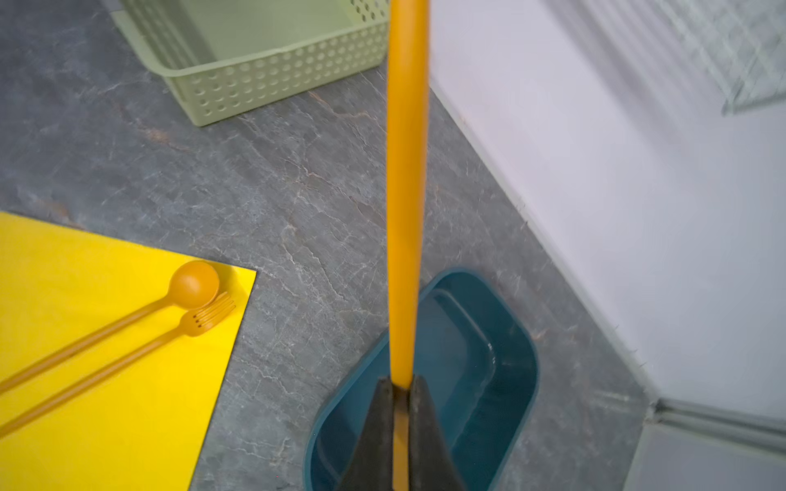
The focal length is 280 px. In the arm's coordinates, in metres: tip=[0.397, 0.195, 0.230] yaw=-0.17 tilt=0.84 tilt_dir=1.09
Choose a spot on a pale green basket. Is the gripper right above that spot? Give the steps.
Pale green basket: at (276, 53)
Going straight down, the gripper lands at: (326, 353)
Gap right in the picture ≈ -0.077 m
Gap up in the picture ≈ 0.264 m
Picture right, in the arm's axes = (cos(yaw), sin(yaw)) = (cos(-0.17), sin(-0.17)) = (0.986, -0.169)
Picture up, in the arm's axes = (-sin(yaw), cos(yaw)) = (0.169, 0.986)
Move = gap right · picture right + gap up · picture up = -0.077 · (0.986, -0.169) + 0.264 · (0.169, 0.986) = (-0.031, 0.273) m
Goal = tip + move = (0.397, 0.195) + (-0.031, 0.273) = (0.366, 0.468) m
Length of the move = √((-0.031)² + 0.273²) = 0.275 m
Lined up (within 0.02 m)? 0.275 ≥ 0.02, so no
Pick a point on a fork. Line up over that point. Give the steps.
Fork: at (200, 319)
Going straight down, the gripper lands at: (326, 353)
Gap right in the picture ≈ -0.118 m
Gap up in the picture ≈ 0.030 m
Picture right, in the arm's axes = (cos(yaw), sin(yaw)) = (cos(-0.17), sin(-0.17)) = (0.986, -0.169)
Picture up, in the arm's axes = (-sin(yaw), cos(yaw)) = (0.169, 0.986)
Move = gap right · picture right + gap up · picture up = -0.118 · (0.986, -0.169) + 0.030 · (0.169, 0.986) = (-0.111, 0.050) m
Goal = tip + move = (0.397, 0.195) + (-0.111, 0.050) = (0.286, 0.245) m
Length of the move = √((-0.111)² + 0.050²) = 0.122 m
Already lined up (within 0.02 m)? 0.122 ≥ 0.02, so no
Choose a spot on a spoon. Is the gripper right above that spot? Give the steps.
Spoon: at (192, 292)
Going straight down, the gripper lands at: (326, 353)
Gap right in the picture ≈ -0.124 m
Gap up in the picture ≈ 0.052 m
Picture right, in the arm's axes = (cos(yaw), sin(yaw)) = (cos(-0.17), sin(-0.17)) = (0.986, -0.169)
Picture up, in the arm's axes = (-sin(yaw), cos(yaw)) = (0.169, 0.986)
Move = gap right · picture right + gap up · picture up = -0.124 · (0.986, -0.169) + 0.052 · (0.169, 0.986) = (-0.113, 0.072) m
Goal = tip + move = (0.397, 0.195) + (-0.113, 0.072) = (0.284, 0.267) m
Length of the move = √((-0.113)² + 0.072²) = 0.134 m
Lined up (within 0.02 m)? 0.134 ≥ 0.02, so no
